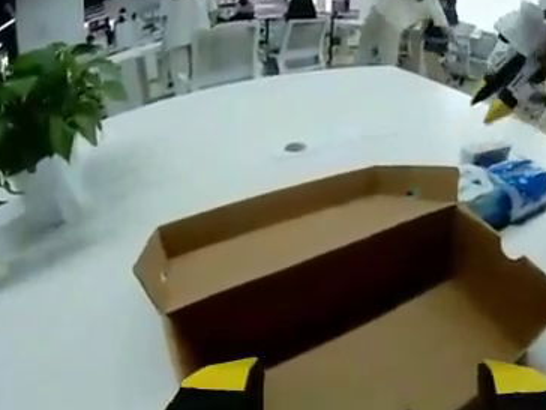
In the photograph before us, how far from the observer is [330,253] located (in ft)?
0.827

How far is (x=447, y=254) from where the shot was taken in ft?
1.008

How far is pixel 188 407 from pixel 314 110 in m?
0.757

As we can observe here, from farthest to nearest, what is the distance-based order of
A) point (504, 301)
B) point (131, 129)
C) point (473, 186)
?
point (131, 129) > point (473, 186) > point (504, 301)

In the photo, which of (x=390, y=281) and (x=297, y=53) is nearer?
(x=390, y=281)

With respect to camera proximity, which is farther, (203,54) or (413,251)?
(203,54)

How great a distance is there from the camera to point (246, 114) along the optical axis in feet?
2.550

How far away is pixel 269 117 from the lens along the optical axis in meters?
0.747

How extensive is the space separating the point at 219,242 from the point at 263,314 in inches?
5.51

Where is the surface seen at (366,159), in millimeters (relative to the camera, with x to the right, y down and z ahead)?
(163, -81, 543)

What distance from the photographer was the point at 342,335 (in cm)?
27.7

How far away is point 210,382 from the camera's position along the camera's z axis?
9.3 cm

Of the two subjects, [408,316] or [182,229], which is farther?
[182,229]

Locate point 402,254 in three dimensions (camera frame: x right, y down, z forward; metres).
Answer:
(0.124, 0.047, 0.285)

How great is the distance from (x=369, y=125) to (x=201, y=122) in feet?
1.339

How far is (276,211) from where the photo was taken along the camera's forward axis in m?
0.395

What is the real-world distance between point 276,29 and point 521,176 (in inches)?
109.44

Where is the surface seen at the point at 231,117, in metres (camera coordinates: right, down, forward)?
(-0.110, -0.214, 0.773)

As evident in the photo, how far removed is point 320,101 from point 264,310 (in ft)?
2.260

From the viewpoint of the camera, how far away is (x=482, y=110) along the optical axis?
0.770 m

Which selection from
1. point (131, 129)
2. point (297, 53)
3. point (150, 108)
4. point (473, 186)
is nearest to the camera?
point (473, 186)

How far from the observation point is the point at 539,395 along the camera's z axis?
0.179 feet

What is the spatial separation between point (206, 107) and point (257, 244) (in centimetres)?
65.4
